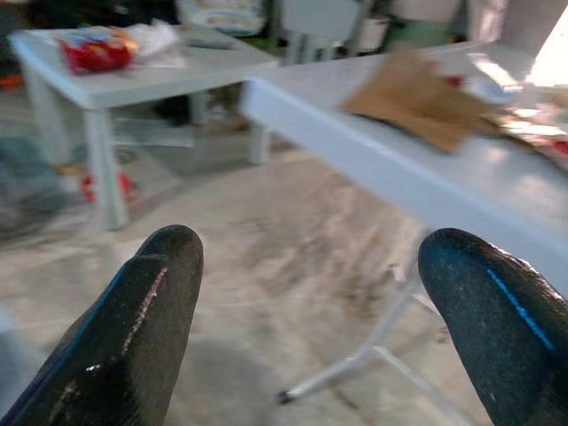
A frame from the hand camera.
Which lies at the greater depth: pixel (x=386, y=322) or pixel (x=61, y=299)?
Pixel (x=61, y=299)
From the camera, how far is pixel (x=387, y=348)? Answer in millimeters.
991mm
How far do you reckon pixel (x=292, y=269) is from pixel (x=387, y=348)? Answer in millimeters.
361mm
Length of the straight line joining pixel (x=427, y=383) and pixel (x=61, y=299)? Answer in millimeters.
980mm
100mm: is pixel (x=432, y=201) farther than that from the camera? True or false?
True
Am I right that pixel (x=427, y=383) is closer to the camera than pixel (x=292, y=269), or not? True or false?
True
